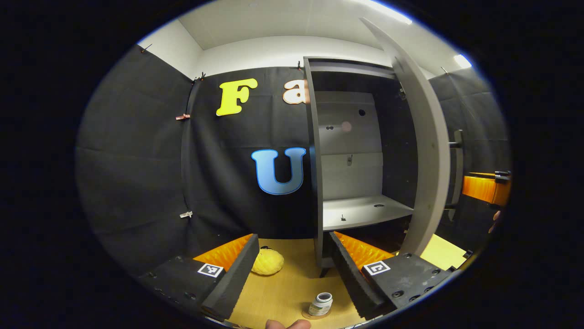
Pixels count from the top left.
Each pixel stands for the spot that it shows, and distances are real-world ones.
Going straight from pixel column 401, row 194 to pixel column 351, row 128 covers 16.8 inches.
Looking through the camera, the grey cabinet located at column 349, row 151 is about 26.1 inches away.
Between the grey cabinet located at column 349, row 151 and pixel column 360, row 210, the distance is 12.9 inches.
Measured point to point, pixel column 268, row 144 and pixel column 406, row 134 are 28.4 inches apart.
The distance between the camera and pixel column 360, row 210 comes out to 19.1 inches.
